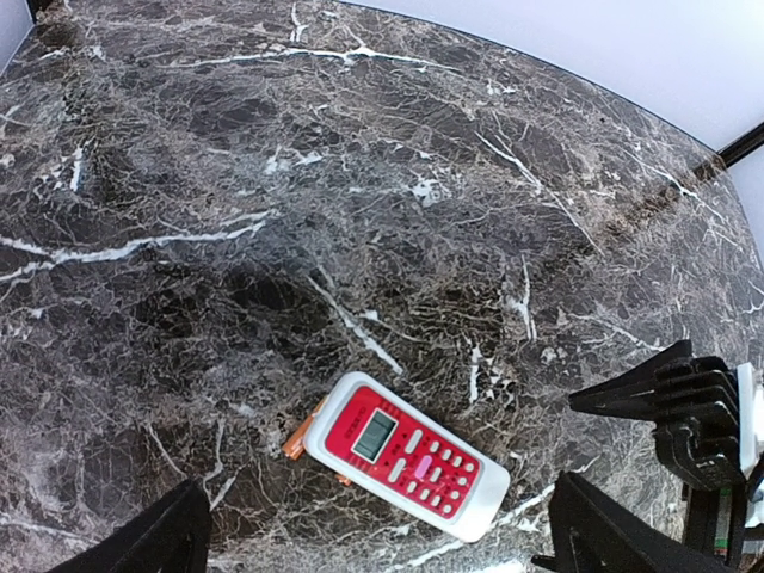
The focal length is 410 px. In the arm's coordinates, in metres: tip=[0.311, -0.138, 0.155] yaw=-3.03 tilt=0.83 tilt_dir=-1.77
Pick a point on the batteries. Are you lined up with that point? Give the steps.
Batteries: pixel (295, 444)
Where the gripper would land if lowered vertically: (302, 466)
Error right in the picture ≈ -0.006 m
Error up in the picture ≈ 0.013 m
Picture right, in the arm's axes = (cos(yaw), sin(yaw)) = (cos(-3.03), sin(-3.03)) = (-0.994, -0.111)
Picture up, in the arm's axes = (-sin(yaw), cos(yaw)) = (0.111, -0.994)
Move = error right × picture right + error up × picture up = -0.006 × (-0.994, -0.111) + 0.013 × (0.111, -0.994) = (0.007, -0.012) m
Goal = tip + move = (0.311, -0.138) + (0.007, -0.012) = (0.318, -0.150) m
Length of the move = √(0.007² + (-0.012)²) = 0.014 m
Lined up (within 0.02 m)? 0.014 < 0.02, so yes
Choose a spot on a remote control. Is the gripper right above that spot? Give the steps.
Remote control: pixel (406, 454)
Where the gripper would land if lowered vertically: (302, 466)
Error right in the picture ≈ 0.054 m
Error up in the picture ≈ 0.008 m
Picture right, in the arm's axes = (cos(yaw), sin(yaw)) = (cos(-3.03), sin(-3.03)) = (-0.994, -0.111)
Picture up, in the arm's axes = (-sin(yaw), cos(yaw)) = (0.111, -0.994)
Move = error right × picture right + error up × picture up = 0.054 × (-0.994, -0.111) + 0.008 × (0.111, -0.994) = (-0.053, -0.014) m
Goal = tip + move = (0.311, -0.138) + (-0.053, -0.014) = (0.258, -0.152) m
Length of the move = √((-0.053)² + (-0.014)²) = 0.055 m
Lined up (within 0.02 m)? 0.055 ≥ 0.02, so no
